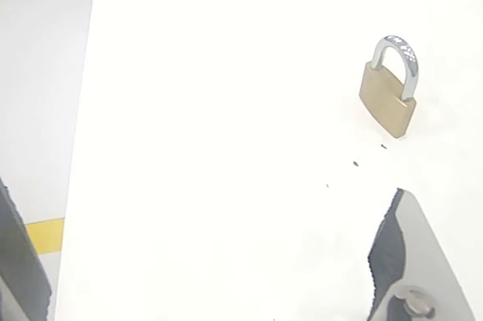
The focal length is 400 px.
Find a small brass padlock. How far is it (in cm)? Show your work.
Position in the image: (389, 90)
Edge pixels: (362, 78), (414, 91)
Span in pixels = √((414 − 362)² + (91 − 78)²) = 54 px
True span ≈ 3.5 cm
Distance from the camera = focal length × true span / span in pixels = 400 × 3.5 / 54 = 25.9 cm
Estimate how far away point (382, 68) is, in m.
0.257
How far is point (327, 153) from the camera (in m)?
0.272
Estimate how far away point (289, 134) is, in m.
0.285
